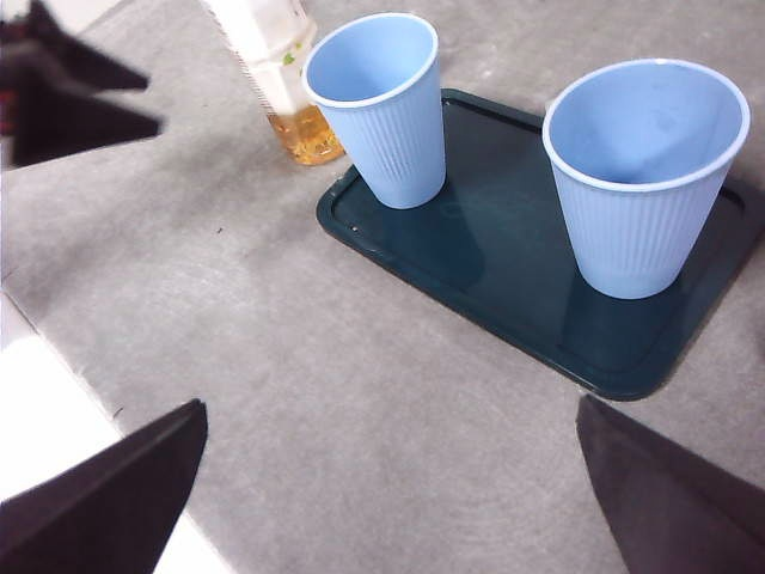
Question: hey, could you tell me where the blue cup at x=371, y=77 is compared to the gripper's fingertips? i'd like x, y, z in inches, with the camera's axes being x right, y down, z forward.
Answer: (-0.6, -6.7, 9.6)

